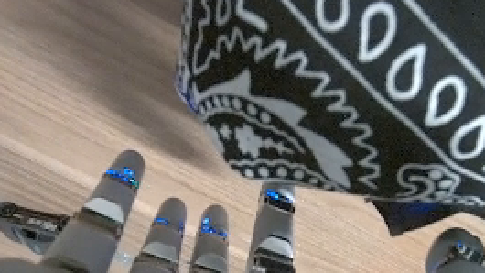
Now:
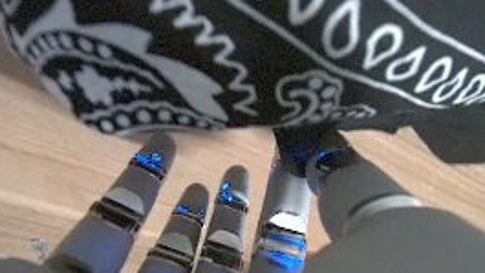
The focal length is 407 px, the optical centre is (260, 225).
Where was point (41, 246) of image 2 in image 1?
out of view
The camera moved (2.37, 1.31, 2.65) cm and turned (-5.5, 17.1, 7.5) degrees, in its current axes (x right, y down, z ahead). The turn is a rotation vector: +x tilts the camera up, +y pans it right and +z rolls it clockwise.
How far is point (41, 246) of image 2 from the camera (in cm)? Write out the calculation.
Match in image 1: out of view, so can't triangulate
Estimated depth ≈ 31.2 cm
